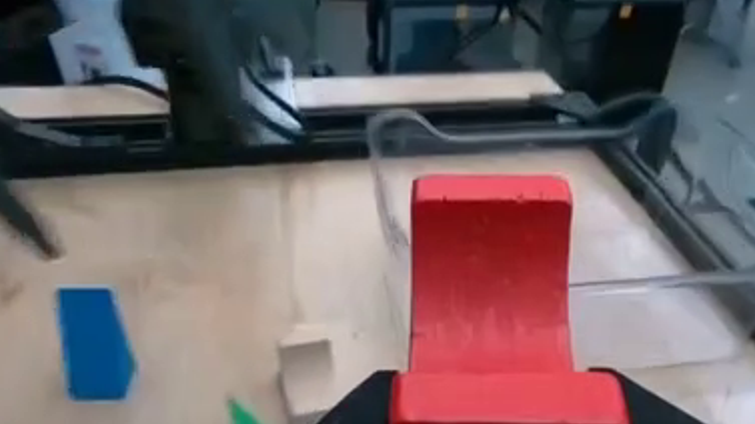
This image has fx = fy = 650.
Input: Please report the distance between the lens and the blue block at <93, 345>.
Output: 35.1 centimeters
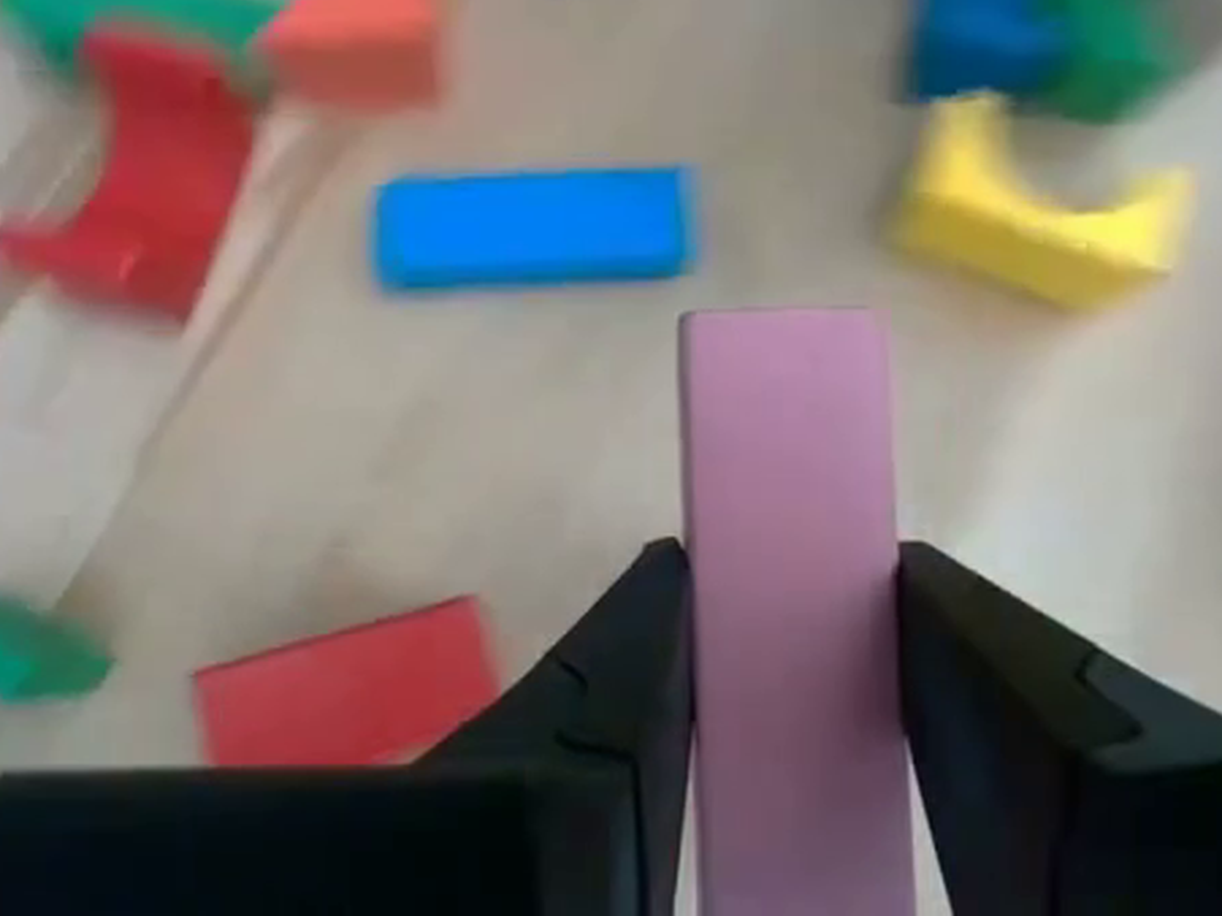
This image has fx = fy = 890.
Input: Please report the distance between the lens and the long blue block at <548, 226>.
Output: 21.1 centimeters
